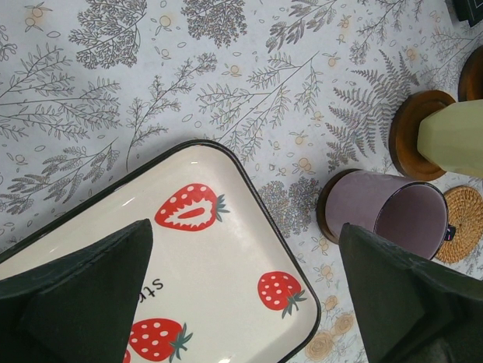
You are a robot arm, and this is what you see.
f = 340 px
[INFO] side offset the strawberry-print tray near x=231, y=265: 0.7 inches to the left.
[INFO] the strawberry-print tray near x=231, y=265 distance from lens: 13.6 inches.
